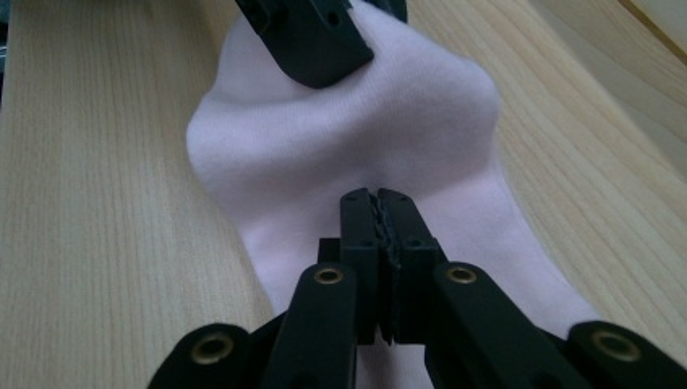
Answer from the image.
Q1. What's the camera depth reading for the sock at (349, 138)? [meters]
A1. The sock at (349, 138) sits about 0.091 metres away.

Q2. Find the distance between point (279, 128) and the camera. [meters]
A2. Its depth is about 0.090 metres.

Q3. How far does point (409, 180) sit from the sock at (349, 138)? [meters]
A3. Close to 0.021 metres.

Q4. What's the depth to point (678, 148)? [meters]
A4. Somewhere near 0.132 metres.

Q5. Need to know if point (579, 273) is further from the camera than point (525, 85). Answer yes or no.
A5. No

Q6. Which is closer to where the photo was taken from, point (551, 146) or point (496, 243)?
A6. Looks like point (496, 243).

Q7. Range to point (409, 180)? [meters]
A7. Its depth is about 0.098 metres.

